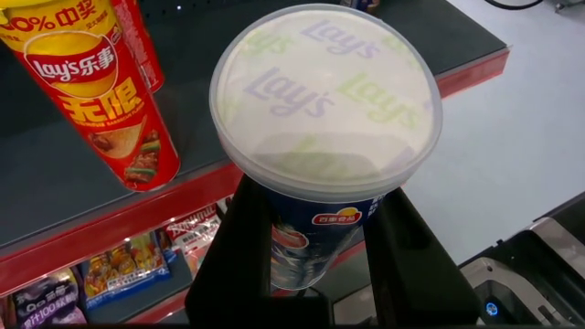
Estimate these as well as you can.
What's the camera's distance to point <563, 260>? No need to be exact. 43 cm
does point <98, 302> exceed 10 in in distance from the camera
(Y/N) Y
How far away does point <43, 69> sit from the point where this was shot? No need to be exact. 18 cm
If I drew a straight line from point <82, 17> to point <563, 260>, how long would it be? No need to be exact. 61 cm
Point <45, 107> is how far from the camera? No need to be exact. 36 cm
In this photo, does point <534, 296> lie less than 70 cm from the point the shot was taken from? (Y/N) Y
